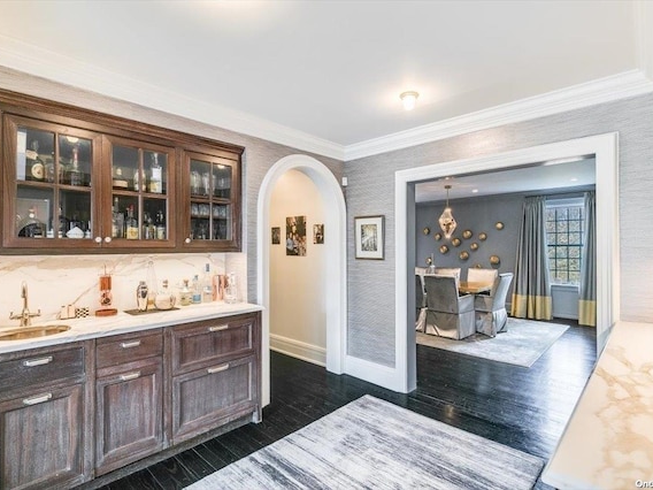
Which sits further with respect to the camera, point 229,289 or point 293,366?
point 293,366

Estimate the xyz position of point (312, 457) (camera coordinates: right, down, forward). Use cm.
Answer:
(-10, 149, 250)

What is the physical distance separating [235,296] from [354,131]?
198 centimetres

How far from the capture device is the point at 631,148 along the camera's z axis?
7.82 ft

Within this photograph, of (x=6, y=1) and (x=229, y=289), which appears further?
(x=229, y=289)

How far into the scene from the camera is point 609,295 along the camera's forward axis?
7.95 feet

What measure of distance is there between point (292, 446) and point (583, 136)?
3.13 metres

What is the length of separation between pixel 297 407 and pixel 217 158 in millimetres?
2345

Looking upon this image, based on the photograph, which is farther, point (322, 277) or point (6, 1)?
point (322, 277)

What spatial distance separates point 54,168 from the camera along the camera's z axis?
88.8 inches

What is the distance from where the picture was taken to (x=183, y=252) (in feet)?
9.31

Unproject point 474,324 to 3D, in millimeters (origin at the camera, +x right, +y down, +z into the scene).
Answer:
(2432, 1314, 5813)

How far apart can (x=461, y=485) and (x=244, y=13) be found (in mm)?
2930

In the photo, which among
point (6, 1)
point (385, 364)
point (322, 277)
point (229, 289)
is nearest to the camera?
point (6, 1)

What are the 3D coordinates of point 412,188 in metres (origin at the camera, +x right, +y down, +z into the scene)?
(0.91, -0.61, 3.77)

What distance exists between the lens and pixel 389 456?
2.50 m

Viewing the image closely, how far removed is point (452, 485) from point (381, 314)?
185 cm

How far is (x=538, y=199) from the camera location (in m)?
7.20

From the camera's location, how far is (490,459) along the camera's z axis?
7.96 feet

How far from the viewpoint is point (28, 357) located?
1.96 m

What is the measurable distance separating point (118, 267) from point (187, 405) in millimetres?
1185

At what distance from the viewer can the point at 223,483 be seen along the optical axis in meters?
2.23

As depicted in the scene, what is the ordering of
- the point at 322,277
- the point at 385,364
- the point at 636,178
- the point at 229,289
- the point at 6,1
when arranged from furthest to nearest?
the point at 322,277, the point at 385,364, the point at 229,289, the point at 636,178, the point at 6,1
